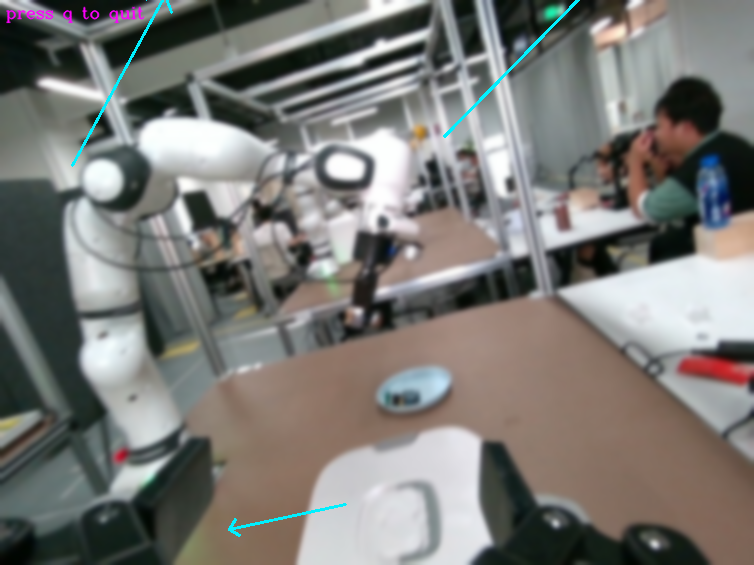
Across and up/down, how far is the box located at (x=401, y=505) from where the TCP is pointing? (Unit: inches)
Right: 1.5 inches / down: 9.6 inches
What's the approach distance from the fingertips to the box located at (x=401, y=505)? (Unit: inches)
Approximately 13.6 inches
